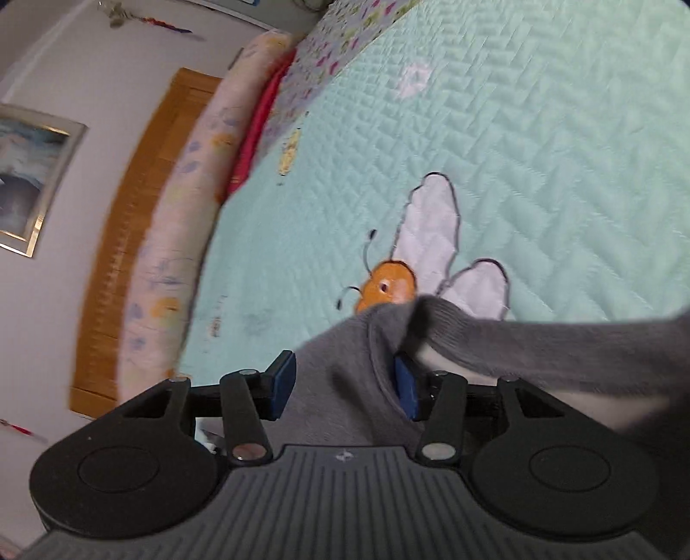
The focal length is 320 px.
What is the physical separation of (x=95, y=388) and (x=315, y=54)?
4.981ft

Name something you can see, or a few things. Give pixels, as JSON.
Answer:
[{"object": "garment", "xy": [340, 387]}]

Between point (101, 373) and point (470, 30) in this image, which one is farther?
point (101, 373)

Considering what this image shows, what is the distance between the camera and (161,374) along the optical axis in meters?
0.833

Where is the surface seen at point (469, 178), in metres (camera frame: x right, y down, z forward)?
(0.074, -0.065, 0.178)

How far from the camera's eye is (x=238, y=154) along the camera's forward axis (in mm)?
1023

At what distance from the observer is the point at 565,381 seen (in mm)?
85

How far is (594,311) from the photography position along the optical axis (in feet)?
0.334

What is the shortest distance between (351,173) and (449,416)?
11.06 inches

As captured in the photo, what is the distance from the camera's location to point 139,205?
1.180 metres

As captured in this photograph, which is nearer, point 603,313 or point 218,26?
point 603,313

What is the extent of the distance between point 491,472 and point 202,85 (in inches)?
72.78

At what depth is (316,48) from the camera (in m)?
0.762

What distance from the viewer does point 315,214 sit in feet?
1.199

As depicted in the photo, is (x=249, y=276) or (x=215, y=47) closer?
(x=249, y=276)

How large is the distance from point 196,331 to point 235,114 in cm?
75.3

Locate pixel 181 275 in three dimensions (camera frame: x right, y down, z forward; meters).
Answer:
(-0.504, -0.029, 0.886)

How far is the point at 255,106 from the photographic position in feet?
3.435
